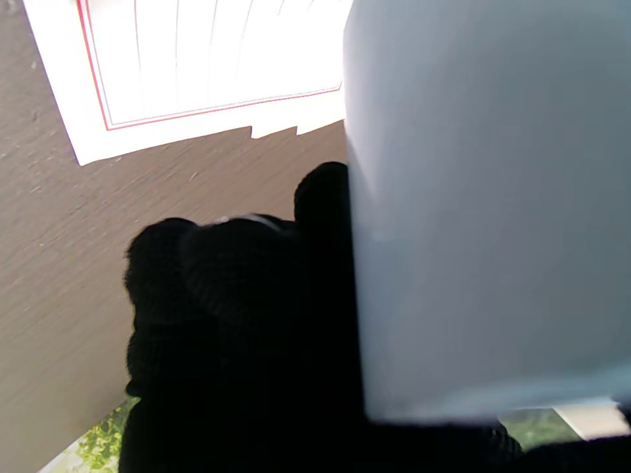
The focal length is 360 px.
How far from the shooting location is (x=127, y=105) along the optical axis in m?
0.176

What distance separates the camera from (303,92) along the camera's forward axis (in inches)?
9.59

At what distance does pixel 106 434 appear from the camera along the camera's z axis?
1.558 feet

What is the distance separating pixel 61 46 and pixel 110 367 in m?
0.329

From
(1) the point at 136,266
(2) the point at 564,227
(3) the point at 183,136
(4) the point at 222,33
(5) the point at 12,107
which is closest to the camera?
(2) the point at 564,227

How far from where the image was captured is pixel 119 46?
0.154 m

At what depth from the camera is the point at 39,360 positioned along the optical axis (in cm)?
28.9

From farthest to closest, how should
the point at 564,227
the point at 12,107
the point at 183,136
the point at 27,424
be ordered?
the point at 27,424 > the point at 183,136 > the point at 12,107 > the point at 564,227

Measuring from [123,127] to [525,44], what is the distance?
0.182m

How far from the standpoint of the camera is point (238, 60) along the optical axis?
19.5 cm

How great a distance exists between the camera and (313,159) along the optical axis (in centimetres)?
32.2

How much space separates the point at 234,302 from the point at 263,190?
0.236 meters

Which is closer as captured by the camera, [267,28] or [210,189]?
[267,28]

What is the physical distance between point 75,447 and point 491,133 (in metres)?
0.601

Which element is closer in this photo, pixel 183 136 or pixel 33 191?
pixel 33 191

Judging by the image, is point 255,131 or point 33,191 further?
point 255,131

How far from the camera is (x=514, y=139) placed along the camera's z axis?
0.061 metres

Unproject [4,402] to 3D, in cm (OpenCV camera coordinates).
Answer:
(-24.6, 13.2, 30.1)

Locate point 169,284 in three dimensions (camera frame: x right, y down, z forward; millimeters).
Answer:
(-34, 11, 88)

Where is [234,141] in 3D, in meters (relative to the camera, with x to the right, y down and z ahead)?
(-0.053, -0.063, 0.241)

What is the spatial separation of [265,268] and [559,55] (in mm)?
67

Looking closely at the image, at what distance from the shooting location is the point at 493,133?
0.062 metres

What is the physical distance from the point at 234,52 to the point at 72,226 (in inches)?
5.22
